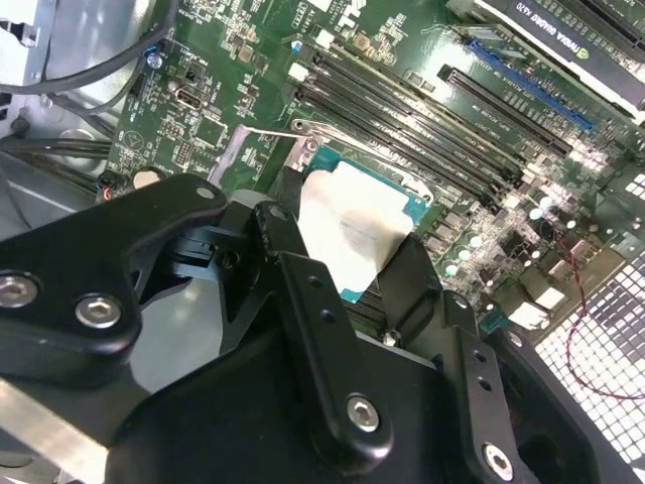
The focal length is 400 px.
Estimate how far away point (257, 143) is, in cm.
24.6
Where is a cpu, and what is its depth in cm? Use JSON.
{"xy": [348, 227], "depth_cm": 14.0}
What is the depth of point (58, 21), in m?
0.227
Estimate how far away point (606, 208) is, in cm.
25.8
